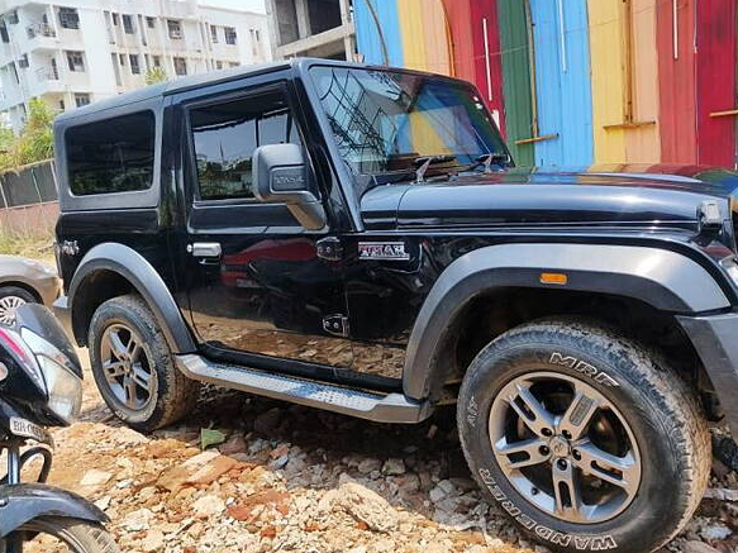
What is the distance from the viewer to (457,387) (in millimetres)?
2896

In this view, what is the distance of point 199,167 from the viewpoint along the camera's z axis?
11.3 feet

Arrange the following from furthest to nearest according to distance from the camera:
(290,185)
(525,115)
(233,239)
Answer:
(525,115), (233,239), (290,185)

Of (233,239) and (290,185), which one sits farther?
(233,239)

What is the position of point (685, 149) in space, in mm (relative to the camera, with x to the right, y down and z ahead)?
(3422, -1368, 6751)

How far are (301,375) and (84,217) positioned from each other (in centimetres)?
201

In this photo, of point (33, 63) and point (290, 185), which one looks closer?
point (290, 185)

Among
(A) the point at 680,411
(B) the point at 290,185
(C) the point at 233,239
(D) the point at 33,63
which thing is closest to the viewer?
(A) the point at 680,411

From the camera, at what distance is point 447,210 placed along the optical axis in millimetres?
2562

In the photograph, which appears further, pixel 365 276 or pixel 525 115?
pixel 525 115

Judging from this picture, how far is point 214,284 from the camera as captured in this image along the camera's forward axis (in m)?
3.41

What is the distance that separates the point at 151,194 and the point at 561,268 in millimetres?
2499

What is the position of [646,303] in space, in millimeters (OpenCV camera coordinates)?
(948, 91, 2127)

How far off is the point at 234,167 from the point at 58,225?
180cm

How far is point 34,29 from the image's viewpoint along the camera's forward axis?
39.9m

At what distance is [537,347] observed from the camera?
230 cm

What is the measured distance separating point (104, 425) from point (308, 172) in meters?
2.55

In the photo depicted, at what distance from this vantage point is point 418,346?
103 inches

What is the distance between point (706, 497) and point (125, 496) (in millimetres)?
2798

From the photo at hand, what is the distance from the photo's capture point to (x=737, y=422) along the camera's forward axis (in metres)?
2.04

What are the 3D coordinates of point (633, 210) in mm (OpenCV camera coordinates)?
(923, -229, 2175)

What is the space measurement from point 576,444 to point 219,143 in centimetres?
230

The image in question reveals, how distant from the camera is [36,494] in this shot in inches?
80.8
